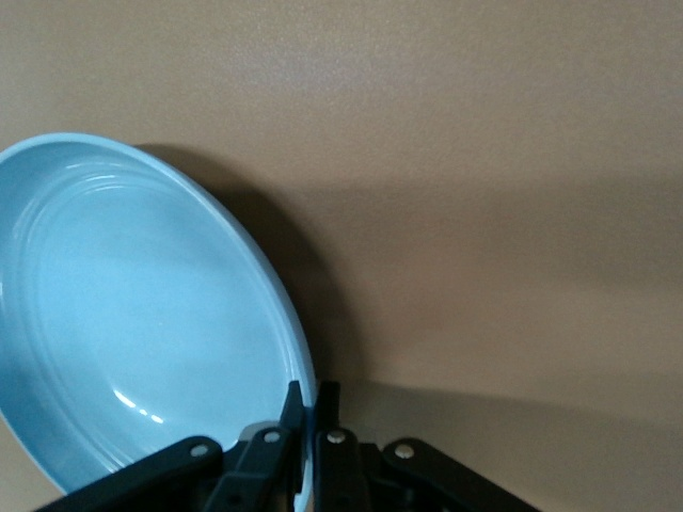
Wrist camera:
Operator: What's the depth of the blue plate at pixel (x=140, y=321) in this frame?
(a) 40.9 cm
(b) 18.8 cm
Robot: b
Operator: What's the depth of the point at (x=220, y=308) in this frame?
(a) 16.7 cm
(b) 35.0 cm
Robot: a
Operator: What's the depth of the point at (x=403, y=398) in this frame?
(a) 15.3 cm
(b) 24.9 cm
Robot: a
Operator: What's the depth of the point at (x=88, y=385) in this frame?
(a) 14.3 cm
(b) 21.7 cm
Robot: b
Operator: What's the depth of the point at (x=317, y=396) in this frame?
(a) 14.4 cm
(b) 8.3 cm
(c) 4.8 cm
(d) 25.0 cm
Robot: a
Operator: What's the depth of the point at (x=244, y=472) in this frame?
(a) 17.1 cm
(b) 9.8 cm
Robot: b
